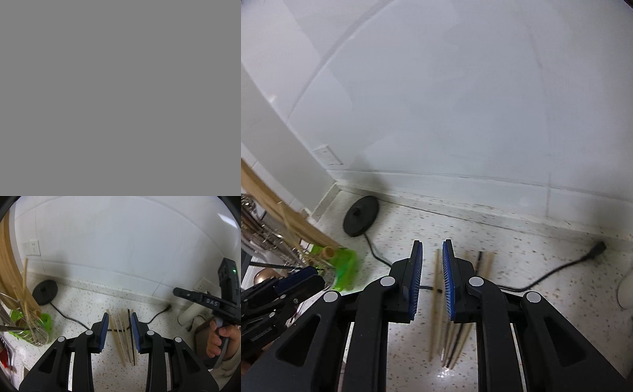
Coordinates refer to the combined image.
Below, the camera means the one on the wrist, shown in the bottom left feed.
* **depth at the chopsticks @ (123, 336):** 327 millimetres
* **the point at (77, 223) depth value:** 221 millimetres
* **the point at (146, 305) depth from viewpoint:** 453 millimetres
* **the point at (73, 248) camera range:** 295 millimetres
